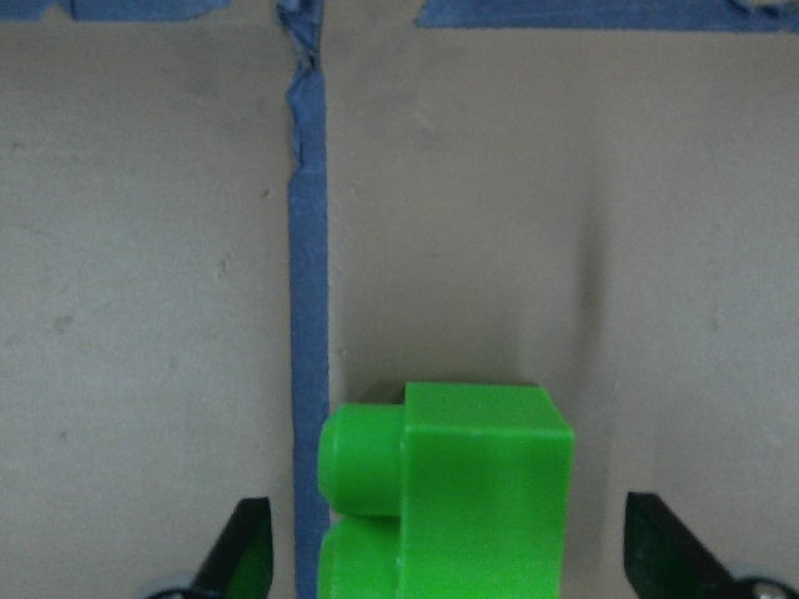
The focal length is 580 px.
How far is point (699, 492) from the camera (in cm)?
16.6
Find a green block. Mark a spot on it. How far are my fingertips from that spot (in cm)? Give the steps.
Where the fingertips would meet: pixel (444, 508), depth ≈ 16.0 cm
Green block: pixel (447, 483), depth ≈ 12.9 cm
Ahead = object depth - fingertip depth = 12.9 - 16.0 = -3.1 cm
Right of the fingertips ≈ -0.2 cm
Down from the fingertips ≈ -1.7 cm
Total distance = √(ahead² + right² + down²) = √((-3.1)² + (-0.2)² + (-1.7)²) = 3.5 cm
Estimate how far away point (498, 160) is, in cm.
14.8
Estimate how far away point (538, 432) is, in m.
0.127
